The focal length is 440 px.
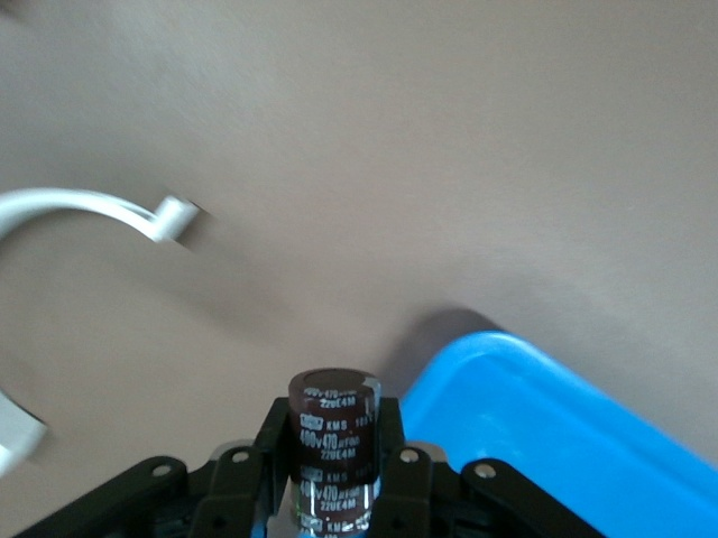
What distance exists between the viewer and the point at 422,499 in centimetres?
9.3

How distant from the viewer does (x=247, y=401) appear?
0.905 feet

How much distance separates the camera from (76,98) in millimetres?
238

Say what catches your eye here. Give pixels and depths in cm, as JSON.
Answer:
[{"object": "brown cylindrical electrolytic capacitor", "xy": [332, 451], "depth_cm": 12.9}]

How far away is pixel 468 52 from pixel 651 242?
16.0cm

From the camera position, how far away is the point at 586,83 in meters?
0.25

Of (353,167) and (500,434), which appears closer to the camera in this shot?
(353,167)

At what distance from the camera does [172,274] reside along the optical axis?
0.26 metres

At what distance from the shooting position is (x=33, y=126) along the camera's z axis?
0.787ft

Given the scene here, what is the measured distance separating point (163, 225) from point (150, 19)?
0.11 meters

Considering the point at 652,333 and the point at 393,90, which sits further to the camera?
the point at 652,333

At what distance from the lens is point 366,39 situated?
0.781ft

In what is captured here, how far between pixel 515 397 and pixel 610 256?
0.11 m

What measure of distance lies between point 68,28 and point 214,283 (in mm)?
156

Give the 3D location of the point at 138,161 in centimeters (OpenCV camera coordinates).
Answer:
(-12.7, -6.4, 24.5)

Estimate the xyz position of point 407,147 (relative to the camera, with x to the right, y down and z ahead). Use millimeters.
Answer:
(26, -73, 250)

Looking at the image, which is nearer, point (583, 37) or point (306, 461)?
point (306, 461)

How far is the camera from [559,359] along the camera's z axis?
0.28 meters
